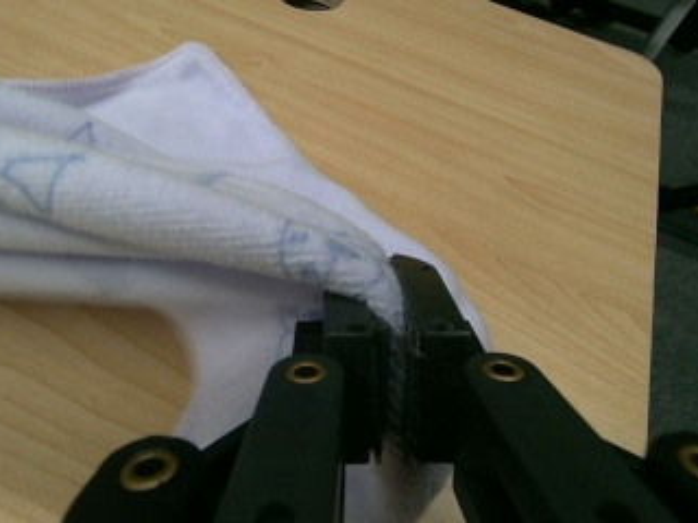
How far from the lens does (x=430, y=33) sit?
0.33 m

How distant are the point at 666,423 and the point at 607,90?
0.81 metres

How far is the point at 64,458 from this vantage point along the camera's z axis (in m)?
0.14

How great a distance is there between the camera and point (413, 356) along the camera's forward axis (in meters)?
0.08

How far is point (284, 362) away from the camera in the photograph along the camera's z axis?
72mm

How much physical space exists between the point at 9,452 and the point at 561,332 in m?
0.20

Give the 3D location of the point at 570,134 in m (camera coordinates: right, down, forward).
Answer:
(0.132, -0.076, 0.286)

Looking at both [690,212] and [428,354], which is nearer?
[428,354]

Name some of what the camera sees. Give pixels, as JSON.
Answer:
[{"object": "cloth", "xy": [147, 197]}]

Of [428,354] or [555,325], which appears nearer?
[428,354]

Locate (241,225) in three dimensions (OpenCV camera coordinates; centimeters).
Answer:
(-2.3, -0.7, 9.9)

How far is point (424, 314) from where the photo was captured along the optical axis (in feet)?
0.27

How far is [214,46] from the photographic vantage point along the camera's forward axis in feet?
0.91

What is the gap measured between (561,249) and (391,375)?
6.74 inches

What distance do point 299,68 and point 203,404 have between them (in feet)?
0.68

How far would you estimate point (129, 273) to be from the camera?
0.14 m

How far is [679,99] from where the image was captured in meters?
1.51
